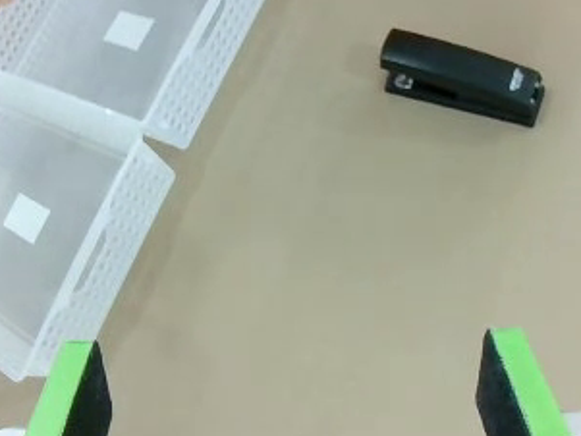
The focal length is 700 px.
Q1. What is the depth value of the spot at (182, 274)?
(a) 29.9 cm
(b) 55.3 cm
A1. (b) 55.3 cm

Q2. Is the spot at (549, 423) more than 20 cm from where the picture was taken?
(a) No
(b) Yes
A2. (a) No

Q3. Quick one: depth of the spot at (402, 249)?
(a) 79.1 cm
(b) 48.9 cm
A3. (b) 48.9 cm

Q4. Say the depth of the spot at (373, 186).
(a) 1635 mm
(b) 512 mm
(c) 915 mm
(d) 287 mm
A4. (b) 512 mm

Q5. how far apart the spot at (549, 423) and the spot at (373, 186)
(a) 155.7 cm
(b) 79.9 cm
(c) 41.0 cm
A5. (c) 41.0 cm

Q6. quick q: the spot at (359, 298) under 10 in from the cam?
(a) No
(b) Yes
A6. (a) No

